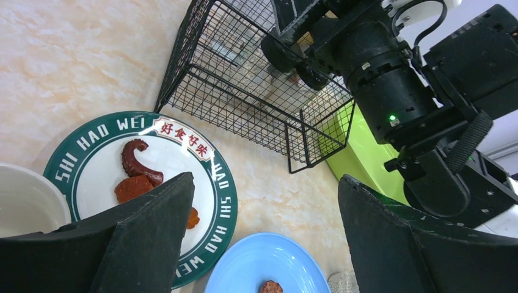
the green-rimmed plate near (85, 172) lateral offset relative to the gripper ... Left 17.7 cm
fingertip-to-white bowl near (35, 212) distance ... 17.6 cm
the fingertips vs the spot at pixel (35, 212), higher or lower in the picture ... Higher
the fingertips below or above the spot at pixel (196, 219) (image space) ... Above
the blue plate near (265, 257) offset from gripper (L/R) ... Right 0.3 cm
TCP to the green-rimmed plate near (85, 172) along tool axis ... 6.6 cm
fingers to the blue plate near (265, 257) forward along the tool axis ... 2.8 cm
